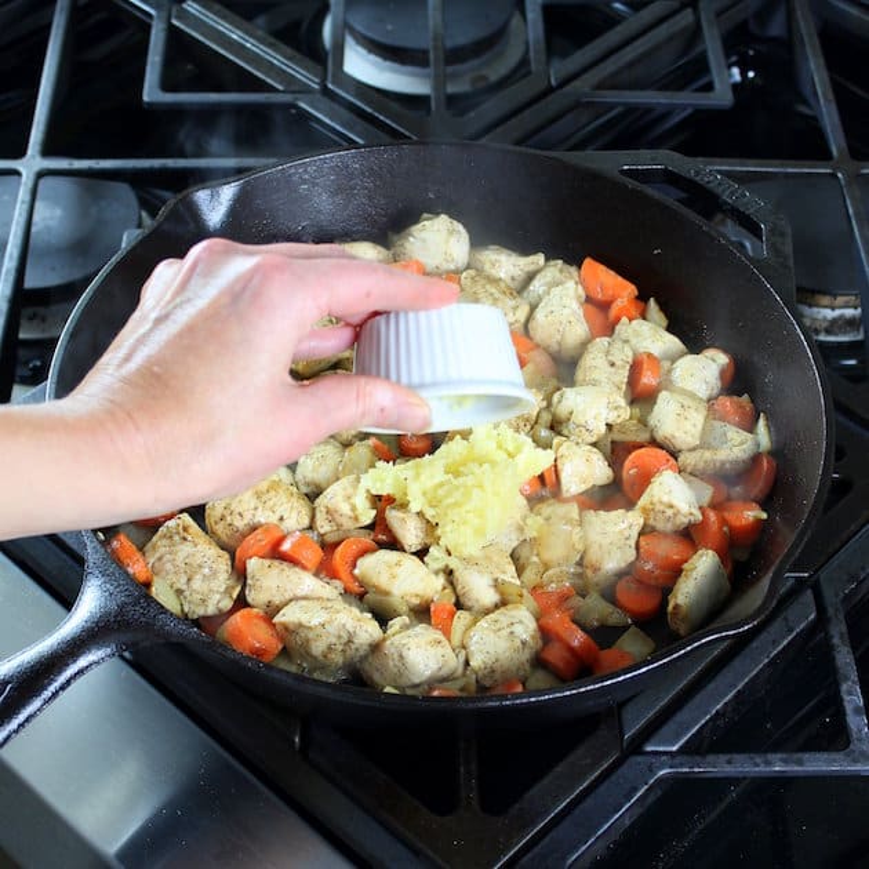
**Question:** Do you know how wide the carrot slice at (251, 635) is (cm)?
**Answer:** approximately 2.4 centimetres

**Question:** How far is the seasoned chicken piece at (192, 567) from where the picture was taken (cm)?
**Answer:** approximately 61.7 centimetres

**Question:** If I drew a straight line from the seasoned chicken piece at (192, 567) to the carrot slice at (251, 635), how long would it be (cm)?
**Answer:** approximately 3.6 centimetres

